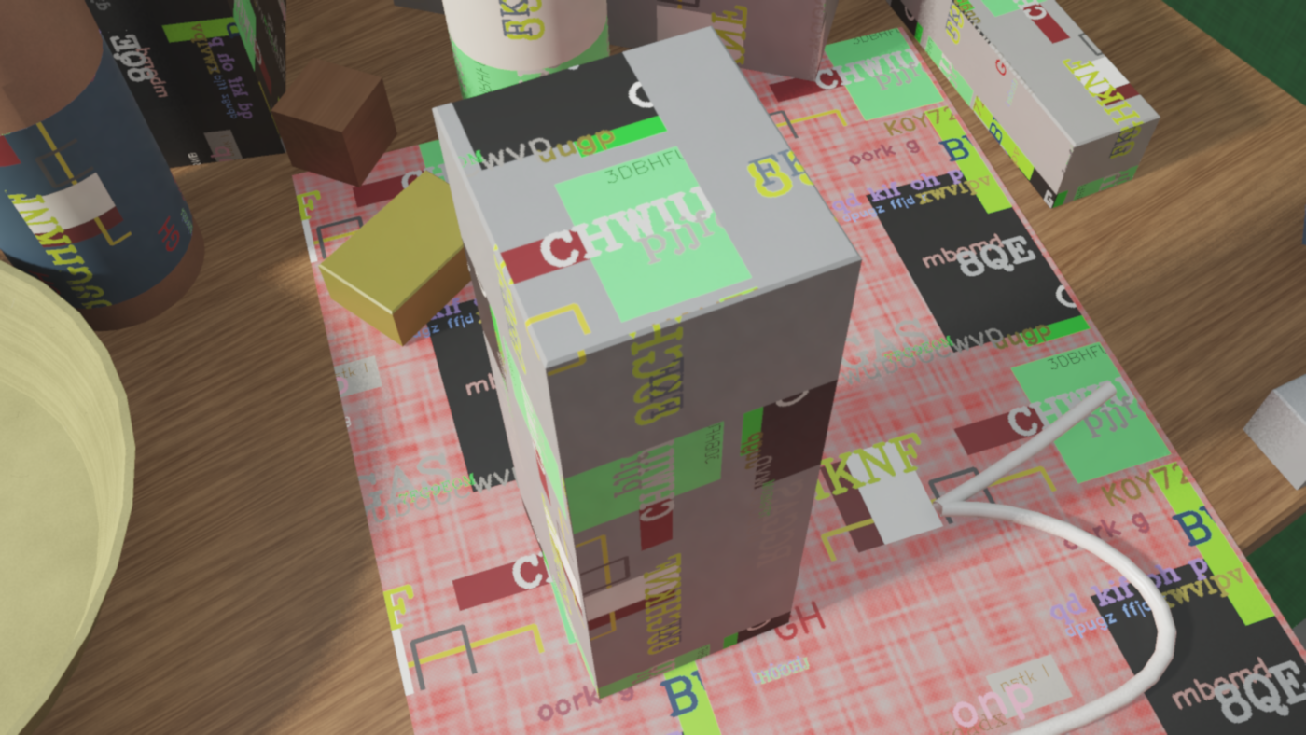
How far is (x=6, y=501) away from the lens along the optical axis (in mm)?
428

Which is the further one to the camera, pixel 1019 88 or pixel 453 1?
pixel 1019 88

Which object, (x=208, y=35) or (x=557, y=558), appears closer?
(x=557, y=558)

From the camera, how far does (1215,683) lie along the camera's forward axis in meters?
0.390

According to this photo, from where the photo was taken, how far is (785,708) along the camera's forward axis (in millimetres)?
388

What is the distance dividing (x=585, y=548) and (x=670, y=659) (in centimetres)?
10.2

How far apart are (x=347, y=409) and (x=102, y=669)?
11.9 cm

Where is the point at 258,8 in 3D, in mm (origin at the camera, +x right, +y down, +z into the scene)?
(-163, -149, 509)

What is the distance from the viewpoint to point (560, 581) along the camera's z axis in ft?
1.243

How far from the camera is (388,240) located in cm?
46.6

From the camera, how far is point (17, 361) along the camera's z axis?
44.8cm

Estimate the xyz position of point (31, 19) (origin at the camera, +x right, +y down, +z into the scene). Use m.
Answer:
(-0.190, -0.106, 0.374)

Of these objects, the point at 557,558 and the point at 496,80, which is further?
the point at 496,80

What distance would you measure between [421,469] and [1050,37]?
30.5 cm

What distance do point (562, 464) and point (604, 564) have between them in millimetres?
58

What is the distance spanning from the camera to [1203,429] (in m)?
0.441

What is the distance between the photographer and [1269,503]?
424 mm
